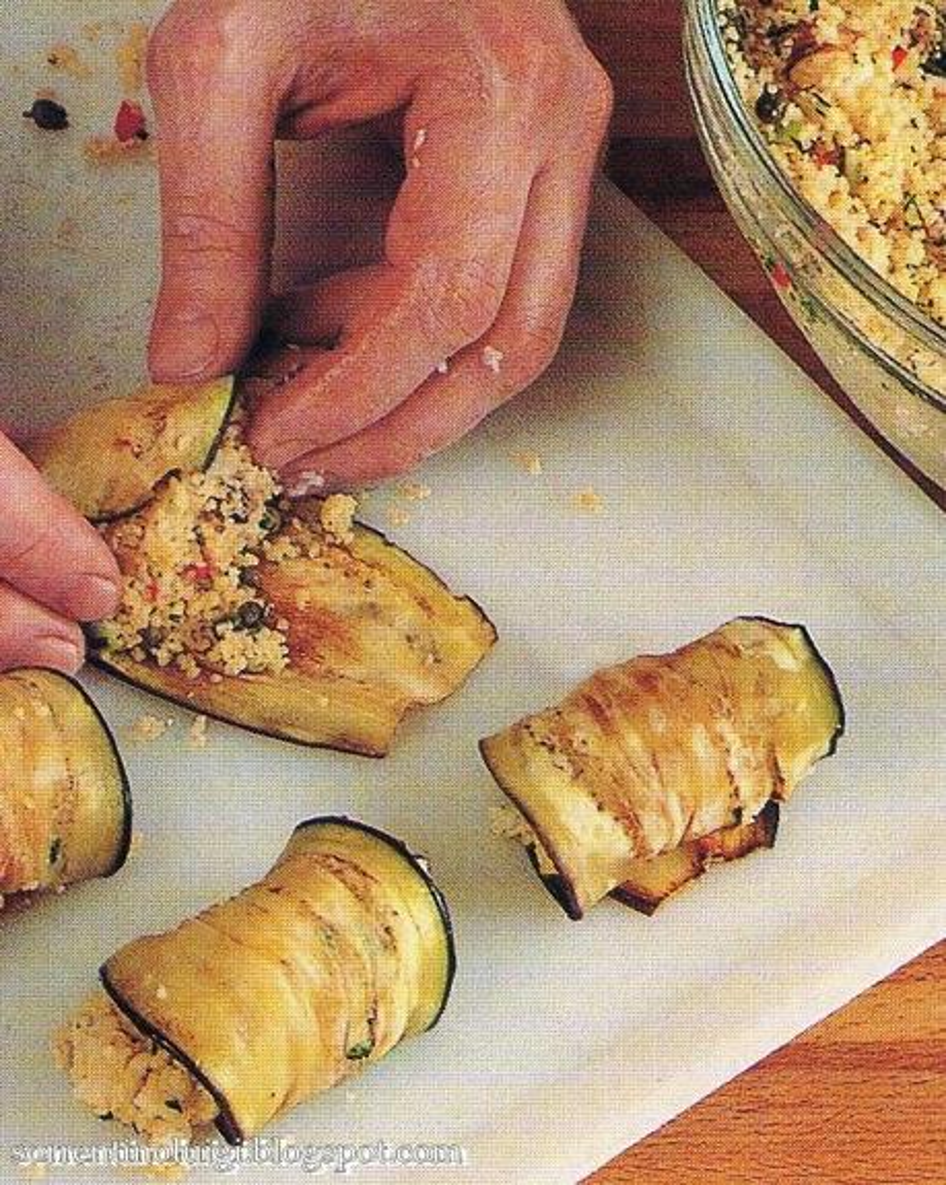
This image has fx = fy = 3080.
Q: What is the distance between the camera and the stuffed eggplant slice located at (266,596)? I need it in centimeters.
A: About 61.4 centimeters.
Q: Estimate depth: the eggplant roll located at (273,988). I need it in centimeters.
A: I'd say 54.2 centimeters.
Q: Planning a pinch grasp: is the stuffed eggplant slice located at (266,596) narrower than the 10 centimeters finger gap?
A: Yes.
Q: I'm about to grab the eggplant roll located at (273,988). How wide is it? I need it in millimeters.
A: About 37 millimeters, judging by the image.
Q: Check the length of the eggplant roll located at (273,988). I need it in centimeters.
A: My estimate is 7.2 centimeters.
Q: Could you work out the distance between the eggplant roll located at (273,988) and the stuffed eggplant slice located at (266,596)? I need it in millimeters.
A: Around 100 millimeters, point to point.
